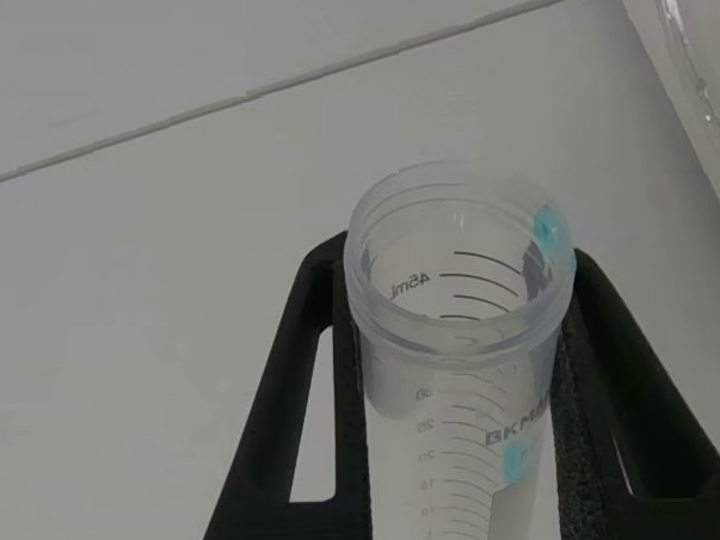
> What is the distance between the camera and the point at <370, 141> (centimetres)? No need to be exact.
about 39 cm
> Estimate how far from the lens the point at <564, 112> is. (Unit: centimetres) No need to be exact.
about 39 cm
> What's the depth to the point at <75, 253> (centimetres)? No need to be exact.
about 40 cm
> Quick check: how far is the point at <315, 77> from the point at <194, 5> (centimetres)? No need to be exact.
about 8 cm
